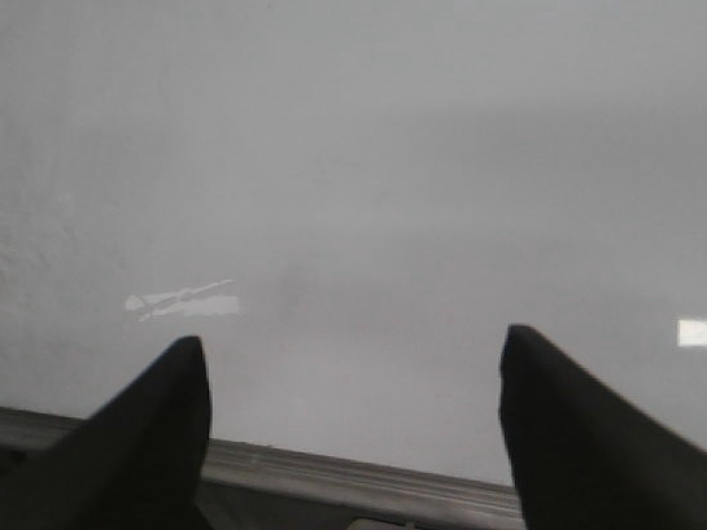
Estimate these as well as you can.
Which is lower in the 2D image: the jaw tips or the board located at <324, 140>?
the jaw tips
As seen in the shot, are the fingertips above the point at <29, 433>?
yes
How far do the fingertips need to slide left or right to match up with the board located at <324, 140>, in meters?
0.012 left
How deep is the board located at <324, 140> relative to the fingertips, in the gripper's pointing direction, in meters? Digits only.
0.182
